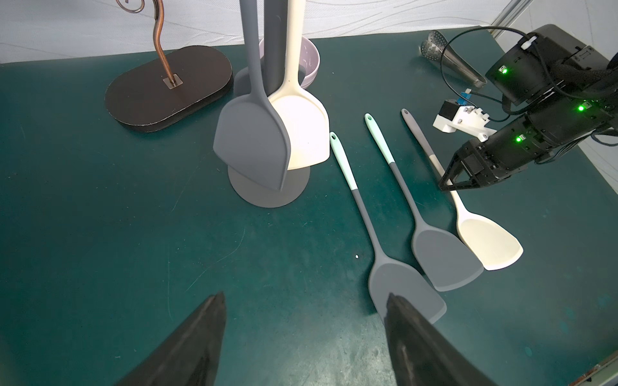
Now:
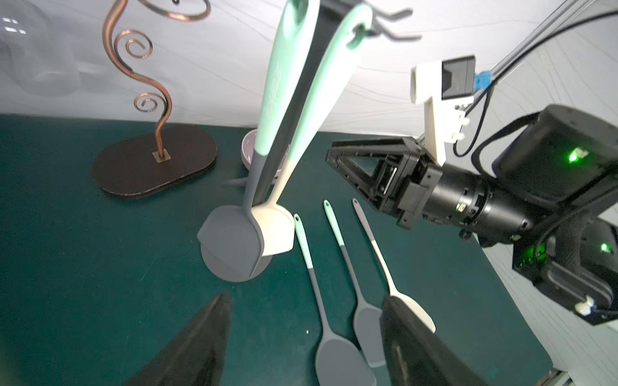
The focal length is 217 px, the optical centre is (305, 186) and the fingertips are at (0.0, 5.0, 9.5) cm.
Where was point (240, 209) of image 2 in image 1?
[251, 96]
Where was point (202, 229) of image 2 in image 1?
[216, 136]
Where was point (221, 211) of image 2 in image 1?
[231, 107]
